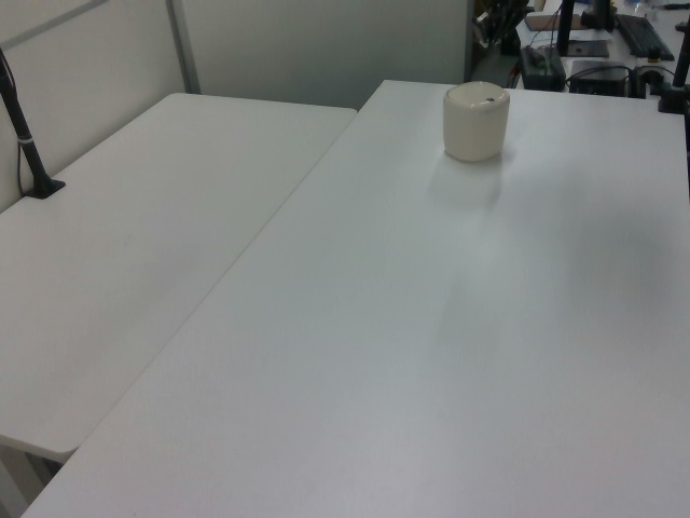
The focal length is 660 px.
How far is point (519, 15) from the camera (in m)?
1.252
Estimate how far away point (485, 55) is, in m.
1.285
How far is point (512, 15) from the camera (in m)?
1.217
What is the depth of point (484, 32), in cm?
122.0
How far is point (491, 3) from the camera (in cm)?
118.9
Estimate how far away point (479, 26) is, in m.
1.201
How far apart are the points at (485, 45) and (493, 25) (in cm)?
5.1
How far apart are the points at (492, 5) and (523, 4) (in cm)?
5.5
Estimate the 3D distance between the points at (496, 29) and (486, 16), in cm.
3.9
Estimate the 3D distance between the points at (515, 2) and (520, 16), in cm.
8.9
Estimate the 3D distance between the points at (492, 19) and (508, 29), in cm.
7.0
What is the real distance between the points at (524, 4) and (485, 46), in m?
0.113
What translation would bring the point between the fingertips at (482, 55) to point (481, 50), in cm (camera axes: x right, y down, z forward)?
-0.6, -0.4, -2.1
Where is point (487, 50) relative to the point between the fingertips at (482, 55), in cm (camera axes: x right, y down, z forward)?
0.5, -0.3, -2.5
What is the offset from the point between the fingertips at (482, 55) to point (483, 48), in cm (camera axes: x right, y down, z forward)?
-0.4, -0.6, -2.7
